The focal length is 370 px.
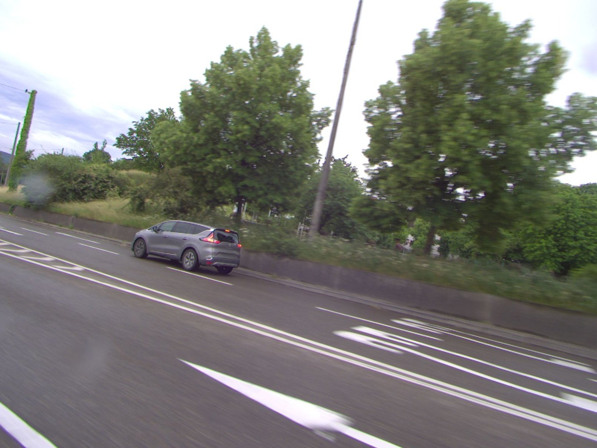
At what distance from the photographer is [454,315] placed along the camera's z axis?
10918mm

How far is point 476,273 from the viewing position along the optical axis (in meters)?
11.2

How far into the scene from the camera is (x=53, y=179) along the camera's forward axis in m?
26.9

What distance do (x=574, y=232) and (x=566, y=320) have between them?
59.4 m

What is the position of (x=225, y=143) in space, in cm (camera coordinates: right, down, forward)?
(-323, -345, 1661)

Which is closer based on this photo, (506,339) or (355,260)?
(506,339)

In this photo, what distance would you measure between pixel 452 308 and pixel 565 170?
5434 mm

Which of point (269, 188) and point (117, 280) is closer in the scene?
point (117, 280)

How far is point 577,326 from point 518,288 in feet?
5.44

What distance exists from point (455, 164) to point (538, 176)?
278 cm

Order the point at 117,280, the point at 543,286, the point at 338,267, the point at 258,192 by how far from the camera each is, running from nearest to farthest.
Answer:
1. the point at 117,280
2. the point at 543,286
3. the point at 338,267
4. the point at 258,192

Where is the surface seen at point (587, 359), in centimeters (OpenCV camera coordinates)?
(676, 304, 842)

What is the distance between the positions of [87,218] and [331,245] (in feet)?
58.3

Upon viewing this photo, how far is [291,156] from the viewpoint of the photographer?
19.9 metres

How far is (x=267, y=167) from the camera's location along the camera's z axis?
699 inches

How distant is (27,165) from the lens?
27320 mm

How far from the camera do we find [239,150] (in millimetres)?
19824

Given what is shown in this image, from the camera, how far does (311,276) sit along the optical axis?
13.9 meters

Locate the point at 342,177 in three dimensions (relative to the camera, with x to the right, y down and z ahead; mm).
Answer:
(2722, -2771, 22797)

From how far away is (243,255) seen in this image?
1274cm

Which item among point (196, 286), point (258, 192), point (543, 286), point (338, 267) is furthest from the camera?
point (258, 192)

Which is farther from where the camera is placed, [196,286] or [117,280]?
[196,286]

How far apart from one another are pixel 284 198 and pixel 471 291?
936 centimetres
